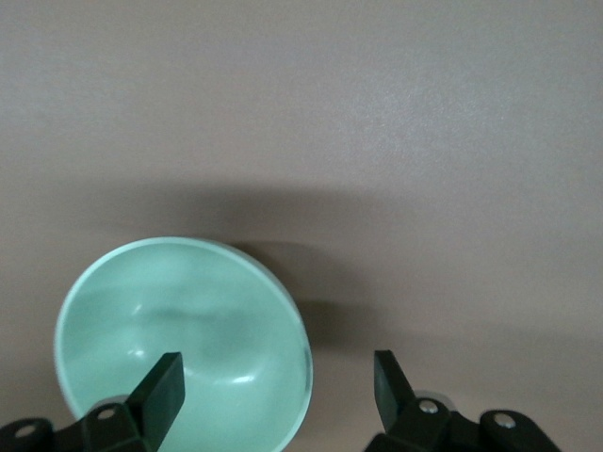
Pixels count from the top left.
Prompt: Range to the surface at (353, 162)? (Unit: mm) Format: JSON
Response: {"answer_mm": 211}

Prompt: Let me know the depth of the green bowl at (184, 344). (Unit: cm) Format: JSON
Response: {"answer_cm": 23.3}

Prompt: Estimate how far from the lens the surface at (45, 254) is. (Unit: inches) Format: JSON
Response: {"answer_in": 9.4}

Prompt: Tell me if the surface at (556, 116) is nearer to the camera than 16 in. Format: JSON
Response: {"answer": true}

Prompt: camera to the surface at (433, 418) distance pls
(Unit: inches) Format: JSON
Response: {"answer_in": 4.0}

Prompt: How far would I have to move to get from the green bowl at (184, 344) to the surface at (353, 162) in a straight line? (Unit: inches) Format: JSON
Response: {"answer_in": 6.1}

